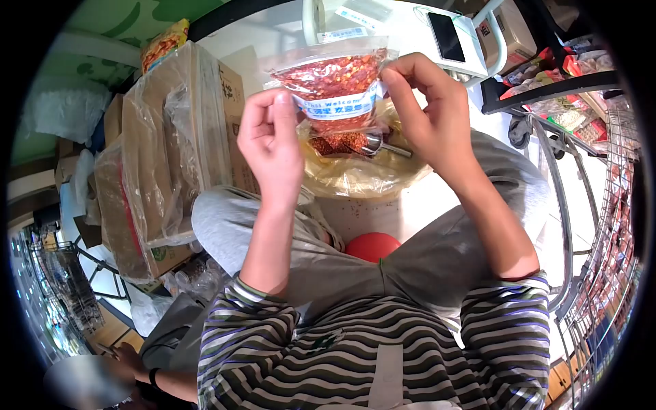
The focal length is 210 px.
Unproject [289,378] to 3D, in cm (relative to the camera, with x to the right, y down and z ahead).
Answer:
(-4.4, 20.4, 19.0)

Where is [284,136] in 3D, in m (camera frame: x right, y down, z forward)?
(-0.040, -0.069, 0.185)

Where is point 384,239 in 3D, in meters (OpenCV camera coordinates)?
(0.208, 0.106, 0.732)

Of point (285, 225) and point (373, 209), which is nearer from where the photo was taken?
point (285, 225)

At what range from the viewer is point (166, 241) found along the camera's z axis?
46.0 cm

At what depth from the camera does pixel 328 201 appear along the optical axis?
0.73 metres

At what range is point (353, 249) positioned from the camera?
31.58 inches

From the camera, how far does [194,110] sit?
1.259 ft

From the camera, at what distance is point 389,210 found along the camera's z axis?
70.7cm

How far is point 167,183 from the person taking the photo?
1.900ft

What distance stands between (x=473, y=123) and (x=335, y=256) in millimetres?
718

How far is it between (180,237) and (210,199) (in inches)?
10.23

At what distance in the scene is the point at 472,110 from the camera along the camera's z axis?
0.60m

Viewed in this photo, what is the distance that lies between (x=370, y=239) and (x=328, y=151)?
35.0 centimetres

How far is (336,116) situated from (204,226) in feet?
0.84

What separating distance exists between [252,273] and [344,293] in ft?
0.70

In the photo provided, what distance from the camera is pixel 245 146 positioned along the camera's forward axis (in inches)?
7.59

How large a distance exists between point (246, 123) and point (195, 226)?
21.8cm

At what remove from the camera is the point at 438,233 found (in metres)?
0.36
